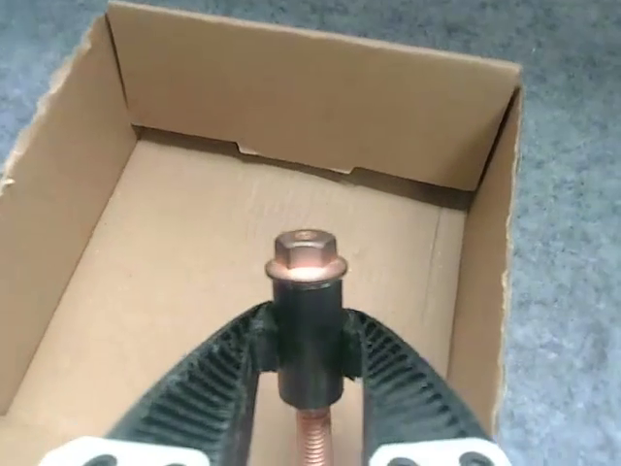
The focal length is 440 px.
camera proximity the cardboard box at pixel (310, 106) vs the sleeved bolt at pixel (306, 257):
The sleeved bolt.
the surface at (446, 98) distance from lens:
155 mm.
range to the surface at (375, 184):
190 mm.
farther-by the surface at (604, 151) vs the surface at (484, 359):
74 mm.
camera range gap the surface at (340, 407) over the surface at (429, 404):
70 mm.
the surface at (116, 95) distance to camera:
178 mm.
